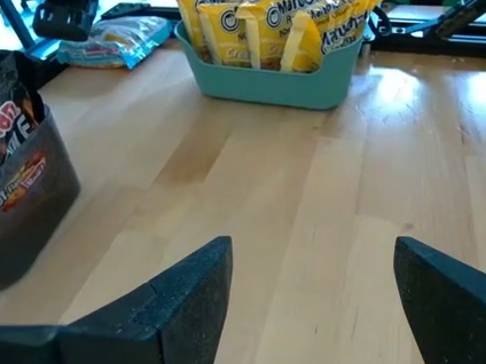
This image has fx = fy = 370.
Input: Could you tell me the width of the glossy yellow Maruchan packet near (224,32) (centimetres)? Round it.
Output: roughly 4 cm
